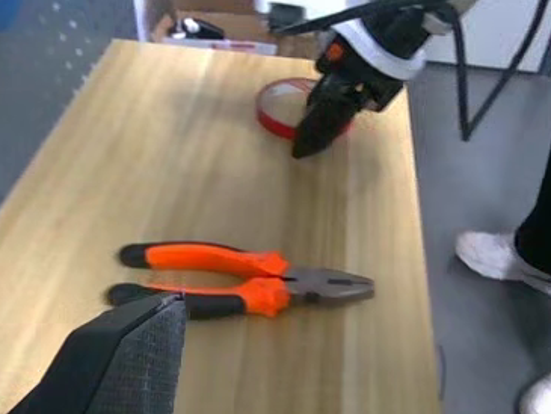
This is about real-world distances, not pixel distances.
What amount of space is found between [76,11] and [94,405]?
53.6 centimetres

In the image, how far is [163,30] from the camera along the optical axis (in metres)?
1.080

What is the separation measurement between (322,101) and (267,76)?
143mm

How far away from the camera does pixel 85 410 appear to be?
6.5cm

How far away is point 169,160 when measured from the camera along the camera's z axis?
47.2 cm

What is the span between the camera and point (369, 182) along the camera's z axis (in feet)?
1.510

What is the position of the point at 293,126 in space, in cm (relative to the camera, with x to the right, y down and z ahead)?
(1.6, -6.6, 49.6)

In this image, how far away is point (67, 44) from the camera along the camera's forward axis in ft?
1.741

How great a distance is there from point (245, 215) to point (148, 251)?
0.253ft

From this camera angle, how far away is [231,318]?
358 millimetres

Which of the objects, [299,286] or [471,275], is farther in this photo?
[471,275]

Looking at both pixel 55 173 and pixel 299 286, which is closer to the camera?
pixel 299 286

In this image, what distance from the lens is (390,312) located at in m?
0.365

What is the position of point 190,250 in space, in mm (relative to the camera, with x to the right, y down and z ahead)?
(-52, 27, 377)

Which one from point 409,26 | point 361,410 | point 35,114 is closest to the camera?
point 361,410

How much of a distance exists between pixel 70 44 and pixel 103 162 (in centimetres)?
13.4

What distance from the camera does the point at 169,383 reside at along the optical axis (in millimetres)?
94

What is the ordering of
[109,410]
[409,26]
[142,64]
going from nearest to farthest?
[109,410], [409,26], [142,64]

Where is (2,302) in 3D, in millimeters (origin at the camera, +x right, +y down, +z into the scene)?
(-159, 57, 360)

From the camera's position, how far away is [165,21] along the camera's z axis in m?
1.079

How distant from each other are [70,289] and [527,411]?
2.833 ft

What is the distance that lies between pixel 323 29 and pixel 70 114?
233 mm

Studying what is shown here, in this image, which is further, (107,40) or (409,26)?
(107,40)
